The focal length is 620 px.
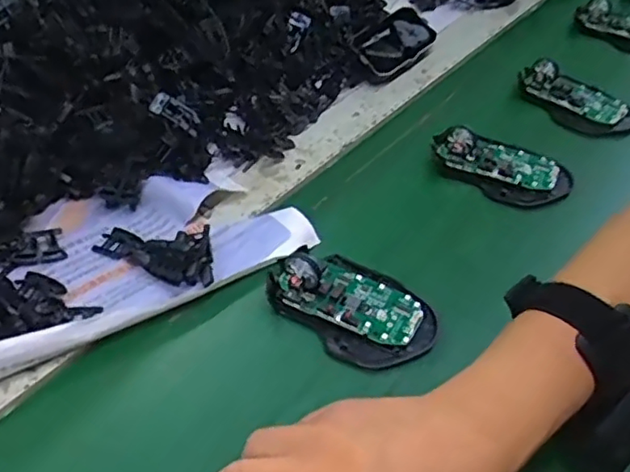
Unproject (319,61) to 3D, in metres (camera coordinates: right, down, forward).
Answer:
(0.005, -0.177, 0.640)

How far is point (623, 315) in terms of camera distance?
0.302m

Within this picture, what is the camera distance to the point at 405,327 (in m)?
0.401

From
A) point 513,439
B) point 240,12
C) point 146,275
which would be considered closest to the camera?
point 513,439

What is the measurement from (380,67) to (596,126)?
21.3 centimetres

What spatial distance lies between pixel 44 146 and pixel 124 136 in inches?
2.37

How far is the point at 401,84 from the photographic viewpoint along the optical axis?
0.623m

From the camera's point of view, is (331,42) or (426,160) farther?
(331,42)

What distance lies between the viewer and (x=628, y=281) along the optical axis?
326 mm

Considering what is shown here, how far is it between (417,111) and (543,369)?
362 millimetres

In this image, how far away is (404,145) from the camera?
555 millimetres

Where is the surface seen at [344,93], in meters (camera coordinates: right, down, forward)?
(0.029, -0.139, 0.611)

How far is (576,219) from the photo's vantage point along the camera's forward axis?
51.4 centimetres

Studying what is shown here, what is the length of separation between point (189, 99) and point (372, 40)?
0.743ft

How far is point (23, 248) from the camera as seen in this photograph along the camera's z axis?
0.436 m

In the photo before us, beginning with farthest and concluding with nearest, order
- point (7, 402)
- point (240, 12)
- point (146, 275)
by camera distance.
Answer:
point (240, 12) > point (146, 275) > point (7, 402)

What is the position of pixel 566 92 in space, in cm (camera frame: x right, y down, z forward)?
(24.5, -14.0, 61.0)

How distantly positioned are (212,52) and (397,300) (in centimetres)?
29.9

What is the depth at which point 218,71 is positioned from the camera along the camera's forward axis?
22.36 inches

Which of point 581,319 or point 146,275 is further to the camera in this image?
point 146,275

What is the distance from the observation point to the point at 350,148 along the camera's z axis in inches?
21.94

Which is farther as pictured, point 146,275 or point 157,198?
point 157,198

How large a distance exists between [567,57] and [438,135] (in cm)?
34.9
